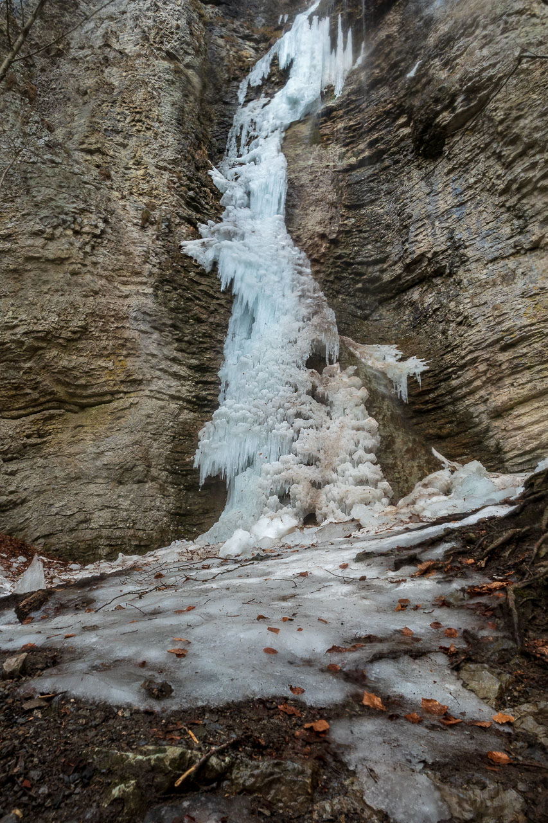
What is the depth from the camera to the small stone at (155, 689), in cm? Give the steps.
Opposite edges: (140, 686), (173, 691)
True span across the view: about 14.1 cm
Span in the image = sqrt((173 - 140)^2 + (691 - 686)^2) = 33 px
Focal length: about 430 px
Distance = focal length * true span / span in the image = 430 * 14.1 / 33 = 183.7 cm
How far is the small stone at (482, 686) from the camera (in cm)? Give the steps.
Opposite edges: (462, 665), (503, 691)
True span across the view: about 22.9 cm
Span in the image = sqrt((503 - 462)^2 + (691 - 665)^2) = 49 px
Distance = focal length * true span / span in the image = 430 * 22.9 / 49 = 201.0 cm
